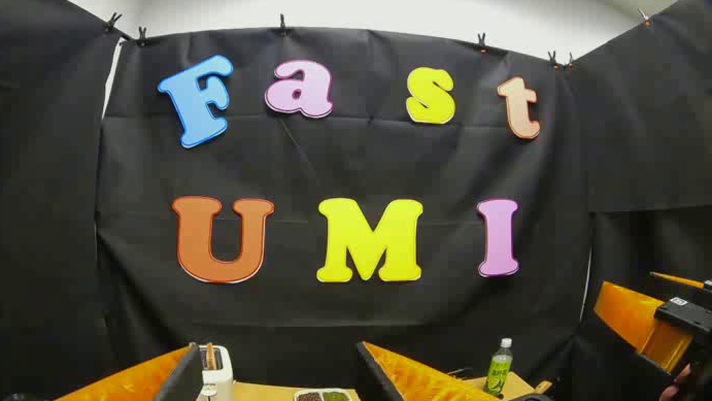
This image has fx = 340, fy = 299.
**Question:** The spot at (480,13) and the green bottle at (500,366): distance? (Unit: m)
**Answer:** roughly 1.76 m

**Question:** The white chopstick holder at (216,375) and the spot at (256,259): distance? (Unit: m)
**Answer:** roughly 0.44 m

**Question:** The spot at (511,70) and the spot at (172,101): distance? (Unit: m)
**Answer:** roughly 1.24 m

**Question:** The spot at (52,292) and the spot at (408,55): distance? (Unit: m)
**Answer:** roughly 1.44 m

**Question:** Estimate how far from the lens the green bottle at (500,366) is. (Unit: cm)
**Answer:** I'd estimate 68 cm.

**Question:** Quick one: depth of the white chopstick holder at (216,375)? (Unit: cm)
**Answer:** The white chopstick holder at (216,375) sits about 55 cm away.

